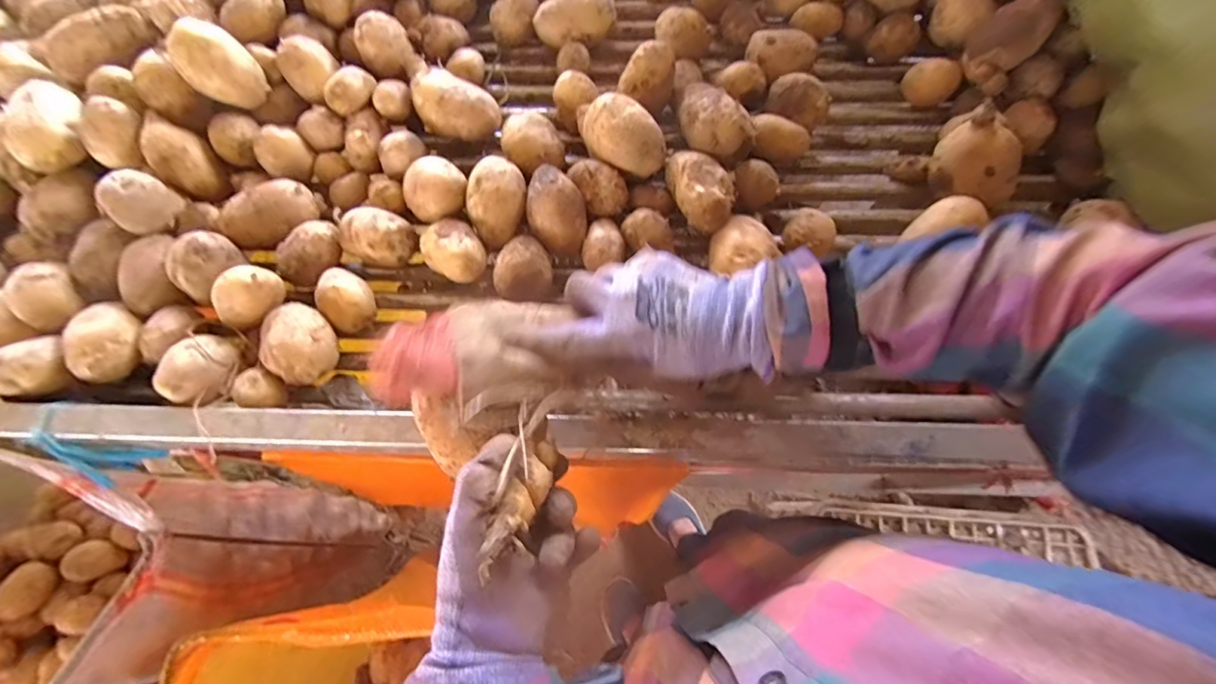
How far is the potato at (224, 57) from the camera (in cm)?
47.9
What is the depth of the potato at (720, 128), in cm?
46.4
